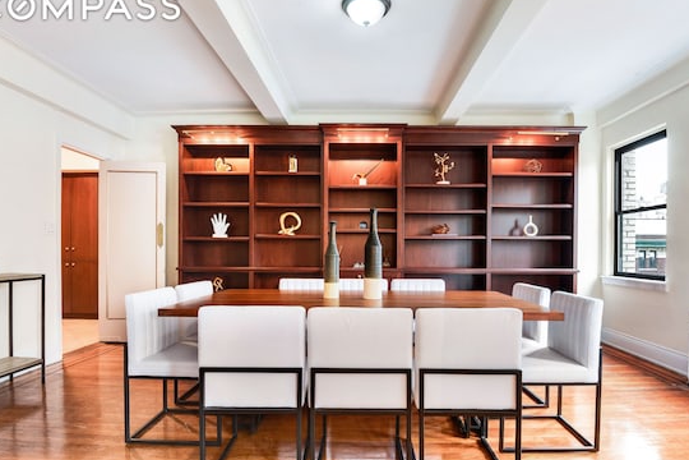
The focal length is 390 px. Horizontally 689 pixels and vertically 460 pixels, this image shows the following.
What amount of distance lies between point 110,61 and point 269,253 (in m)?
2.38

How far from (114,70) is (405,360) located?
12.2 feet

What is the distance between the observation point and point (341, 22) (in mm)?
2783

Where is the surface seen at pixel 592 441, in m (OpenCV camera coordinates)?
(1.44, 1.22, 2.14)

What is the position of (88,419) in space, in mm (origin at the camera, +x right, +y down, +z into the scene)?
(-1640, 1221, 2522)

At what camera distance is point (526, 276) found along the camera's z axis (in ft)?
14.9

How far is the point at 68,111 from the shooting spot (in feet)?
12.8

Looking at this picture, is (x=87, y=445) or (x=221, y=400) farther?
(x=87, y=445)

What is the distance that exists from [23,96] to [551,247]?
555cm

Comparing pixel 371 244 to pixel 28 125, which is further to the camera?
pixel 28 125

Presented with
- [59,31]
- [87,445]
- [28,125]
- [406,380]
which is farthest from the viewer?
[28,125]

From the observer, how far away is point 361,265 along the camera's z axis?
4.44 meters

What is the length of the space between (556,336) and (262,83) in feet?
9.69

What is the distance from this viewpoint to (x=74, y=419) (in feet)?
8.30

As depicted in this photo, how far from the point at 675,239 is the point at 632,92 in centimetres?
162

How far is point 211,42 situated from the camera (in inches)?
108

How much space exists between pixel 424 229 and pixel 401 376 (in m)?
3.07

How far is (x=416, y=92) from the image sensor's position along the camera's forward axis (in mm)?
4058

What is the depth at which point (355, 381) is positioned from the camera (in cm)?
170

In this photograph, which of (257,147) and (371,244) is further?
(257,147)

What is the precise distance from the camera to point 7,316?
3.30m

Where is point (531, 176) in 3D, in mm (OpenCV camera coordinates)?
(2213, -622, 4499)

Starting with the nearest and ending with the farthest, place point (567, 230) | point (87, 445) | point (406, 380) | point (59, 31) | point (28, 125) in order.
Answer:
point (406, 380), point (87, 445), point (59, 31), point (28, 125), point (567, 230)
